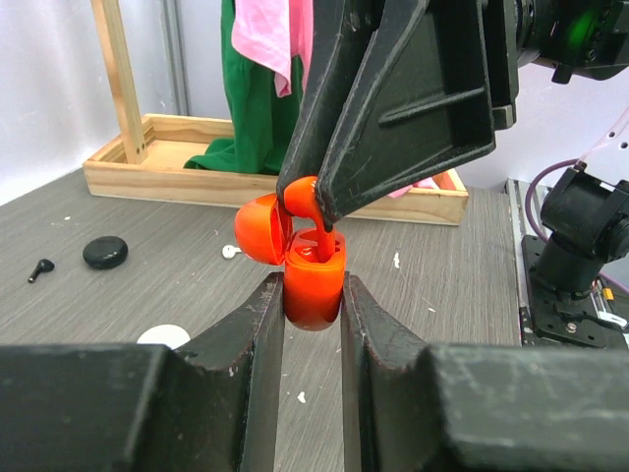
Estimate the distance from the camera to the red charging case located at (314, 295). Answer in inches. Use a full sentence. -> From where the picture was taken, the red charging case located at (314, 295) is about 4.9 in away.
Tell me the distance from the viewpoint to the black earbud located at (40, 266). Answer in inches. Use a full sentence. -> Looking through the camera, the black earbud located at (40, 266) is about 17.2 in away.
How far off is the red charging case located at (314, 295) from the white earbud located at (230, 252)? Answer in inches. Use a full sentence. -> The Euclidean distance from the white earbud located at (230, 252) to the red charging case located at (314, 295) measures 15.0 in.
Please estimate how far the black round case located at (105, 254) lies from the black earbud located at (40, 266). Answer in inches. Use a full sentence. -> The straight-line distance between the black round case located at (105, 254) and the black earbud located at (40, 266) is 2.8 in.
